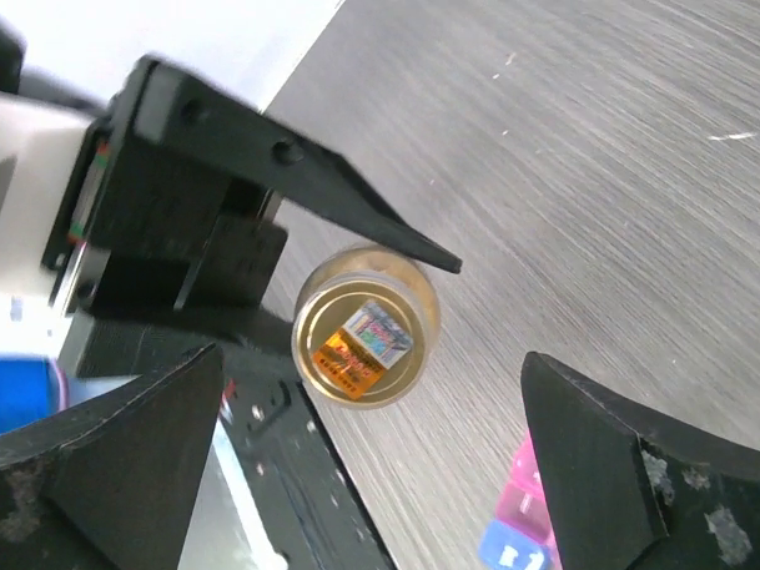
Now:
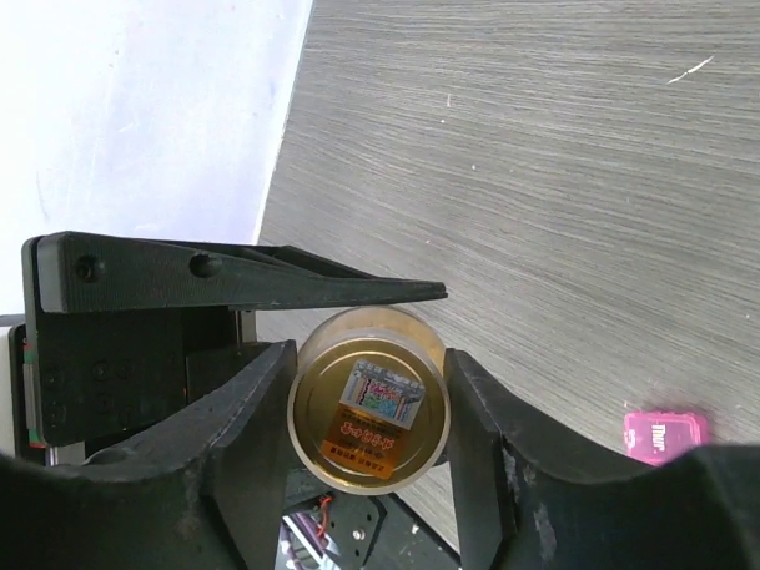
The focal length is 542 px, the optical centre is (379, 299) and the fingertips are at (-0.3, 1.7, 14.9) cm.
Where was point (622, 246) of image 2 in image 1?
[602, 261]
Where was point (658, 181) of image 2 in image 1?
[658, 219]
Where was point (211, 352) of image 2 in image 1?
[238, 218]
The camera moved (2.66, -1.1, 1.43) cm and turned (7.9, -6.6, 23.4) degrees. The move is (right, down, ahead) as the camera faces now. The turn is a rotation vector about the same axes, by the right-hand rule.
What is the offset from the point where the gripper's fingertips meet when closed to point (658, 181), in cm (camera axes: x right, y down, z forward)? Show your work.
Match in image 1: (658, 219)
Lens distortion: small
With the camera's turn undone = (658, 219) rotated by (-7.9, 6.6, -23.4) degrees = (689, 169)
Parallax in x = 689 - 658 = 31 px
Pixels from centre = 689 - 379 = 310 px
Depth = (focal length * move right - pixels from centre * move ahead) / parallax = (542 * 2.66 - 310 * 1.43) / 31 = (1441.72 - 443.3) / 31 = 998.42 / 31 = 32.2 cm
Right of the camera ≈ 16.8 cm
Down from the camera ≈ -7.1 cm
From the fingertips = (right, down, depth) - fingertips = (16.8, -7.1, 32.2) - (-0.3, 1.7, 14.9) = (17.1, -8.8, 17.3) cm
Would the fingertips close on that exact spot? no
